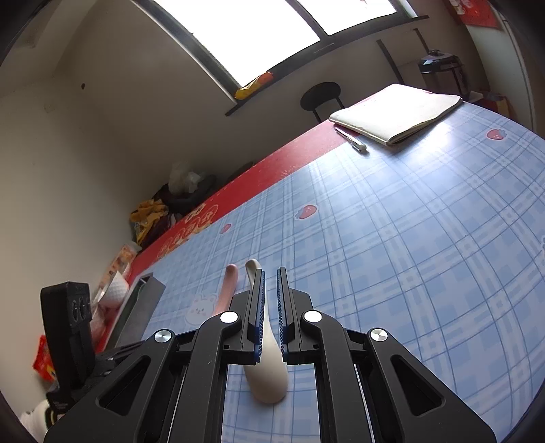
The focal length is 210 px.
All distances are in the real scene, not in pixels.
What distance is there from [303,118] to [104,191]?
129.7cm

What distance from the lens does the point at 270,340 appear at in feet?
0.47

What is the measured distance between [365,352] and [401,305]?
6.9 cm

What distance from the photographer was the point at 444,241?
0.372 ft

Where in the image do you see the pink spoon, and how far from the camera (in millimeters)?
[228,286], 235 millimeters

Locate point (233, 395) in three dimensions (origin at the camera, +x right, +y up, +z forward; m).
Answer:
(-0.029, -0.140, 0.132)

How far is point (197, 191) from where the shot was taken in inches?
46.08

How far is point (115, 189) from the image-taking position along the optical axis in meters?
1.08

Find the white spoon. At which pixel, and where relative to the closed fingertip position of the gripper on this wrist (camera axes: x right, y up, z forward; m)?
(268,375), offset (-0.001, -0.065, -0.012)

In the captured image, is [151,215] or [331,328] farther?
[151,215]

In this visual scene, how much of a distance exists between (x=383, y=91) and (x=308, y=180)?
0.35m

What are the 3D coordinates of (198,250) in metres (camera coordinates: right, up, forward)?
(-0.141, -0.048, 0.401)

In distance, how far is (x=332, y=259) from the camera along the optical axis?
0.18m

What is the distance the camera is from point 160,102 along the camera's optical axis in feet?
3.48

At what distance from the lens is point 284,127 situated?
1.14m

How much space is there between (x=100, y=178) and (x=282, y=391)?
1466mm

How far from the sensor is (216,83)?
1.00 meters

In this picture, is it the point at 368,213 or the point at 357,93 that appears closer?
the point at 368,213

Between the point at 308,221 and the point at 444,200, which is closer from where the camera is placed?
the point at 444,200
